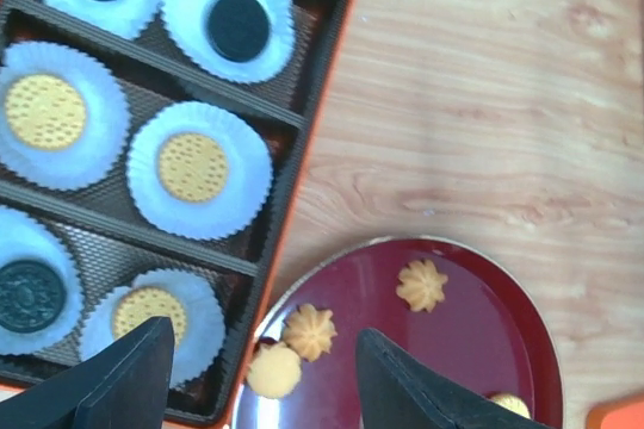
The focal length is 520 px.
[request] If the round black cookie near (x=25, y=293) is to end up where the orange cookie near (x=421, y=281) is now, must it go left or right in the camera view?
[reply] right
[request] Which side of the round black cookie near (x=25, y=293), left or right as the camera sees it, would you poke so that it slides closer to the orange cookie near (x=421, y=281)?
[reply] left
